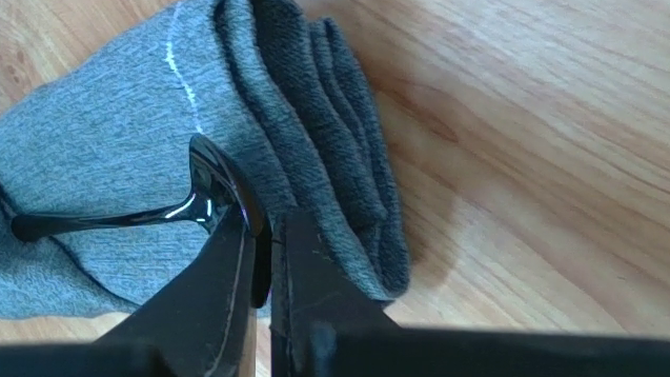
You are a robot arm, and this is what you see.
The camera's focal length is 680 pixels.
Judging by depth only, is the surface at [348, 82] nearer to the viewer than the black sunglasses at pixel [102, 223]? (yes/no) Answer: Yes
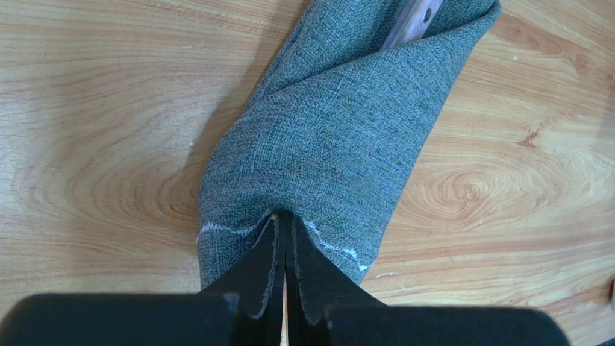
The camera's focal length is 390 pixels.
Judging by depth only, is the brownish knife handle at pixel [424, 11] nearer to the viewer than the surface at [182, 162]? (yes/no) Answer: No
